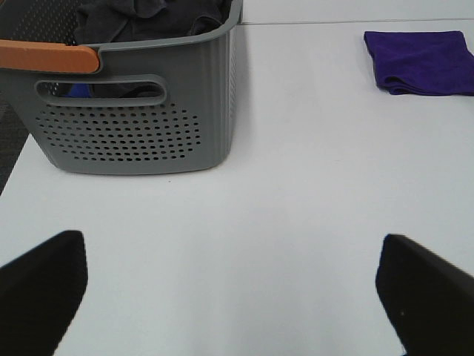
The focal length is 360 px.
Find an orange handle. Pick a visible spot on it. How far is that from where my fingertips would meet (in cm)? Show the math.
Where the fingertips would meet: at (235, 258), depth ≈ 12.1 cm
Orange handle: at (48, 56), depth ≈ 30.7 cm
Ahead = object depth − fingertip depth = 30.7 − 12.1 = 18.6 cm
Right of the fingertips ≈ -15.5 cm
Down from the fingertips ≈ -11.9 cm
Distance = √(ahead² + right² + down²) = √(18.6² + (-15.5)² + (-11.9)²) = 27.0 cm
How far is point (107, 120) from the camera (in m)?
0.38
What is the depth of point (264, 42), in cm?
62.7
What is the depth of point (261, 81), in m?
0.56
